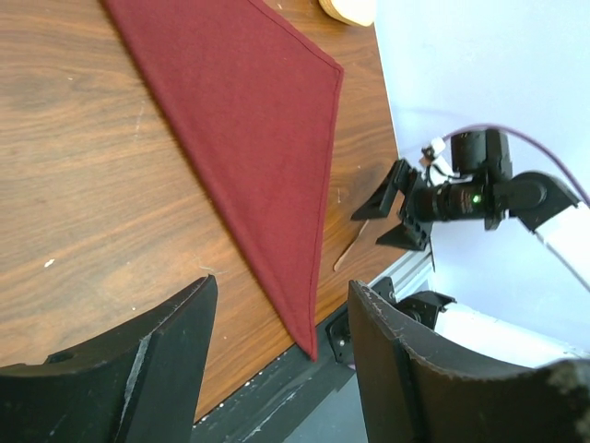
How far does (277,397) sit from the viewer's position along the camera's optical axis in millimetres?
495

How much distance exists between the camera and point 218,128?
43.8cm

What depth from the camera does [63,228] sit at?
320 mm

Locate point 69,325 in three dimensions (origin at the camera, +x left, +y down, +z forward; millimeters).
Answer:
(210, 91, 322)

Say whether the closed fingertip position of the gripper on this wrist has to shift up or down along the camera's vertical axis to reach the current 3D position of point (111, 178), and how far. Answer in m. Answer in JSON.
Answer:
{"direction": "up", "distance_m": 0.069}

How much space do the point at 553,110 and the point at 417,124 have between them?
0.245 m

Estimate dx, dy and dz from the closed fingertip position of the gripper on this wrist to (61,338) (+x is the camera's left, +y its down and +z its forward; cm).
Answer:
(20.6, 7.7, 16.9)

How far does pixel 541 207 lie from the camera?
16.70 inches

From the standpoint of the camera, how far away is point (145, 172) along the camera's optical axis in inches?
14.72

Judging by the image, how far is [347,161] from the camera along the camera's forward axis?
62.8 cm

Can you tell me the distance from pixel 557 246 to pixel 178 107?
467 millimetres

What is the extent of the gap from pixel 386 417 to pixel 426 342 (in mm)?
21

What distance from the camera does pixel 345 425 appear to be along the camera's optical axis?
60.0 cm

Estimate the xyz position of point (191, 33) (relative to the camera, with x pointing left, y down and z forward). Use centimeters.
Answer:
(12.8, -22.2, 41.5)

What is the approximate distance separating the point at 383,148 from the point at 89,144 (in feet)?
1.753

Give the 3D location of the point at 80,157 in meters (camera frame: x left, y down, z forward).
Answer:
(0.205, -0.062, 0.331)

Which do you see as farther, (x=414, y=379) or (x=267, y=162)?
(x=267, y=162)

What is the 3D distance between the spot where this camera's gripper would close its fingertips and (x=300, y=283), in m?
0.392

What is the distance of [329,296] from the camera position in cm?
58.8

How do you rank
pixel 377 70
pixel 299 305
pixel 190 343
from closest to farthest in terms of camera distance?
pixel 190 343 < pixel 299 305 < pixel 377 70

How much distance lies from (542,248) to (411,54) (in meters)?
0.467

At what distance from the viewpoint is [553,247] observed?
1.385 feet

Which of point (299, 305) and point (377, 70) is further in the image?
point (377, 70)

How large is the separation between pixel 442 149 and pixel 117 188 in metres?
0.489

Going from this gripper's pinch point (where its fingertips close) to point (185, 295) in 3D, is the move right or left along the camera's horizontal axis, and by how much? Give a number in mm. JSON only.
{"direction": "left", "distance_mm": 30}

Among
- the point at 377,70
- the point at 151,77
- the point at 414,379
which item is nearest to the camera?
the point at 414,379

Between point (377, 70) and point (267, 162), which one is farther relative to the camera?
point (377, 70)
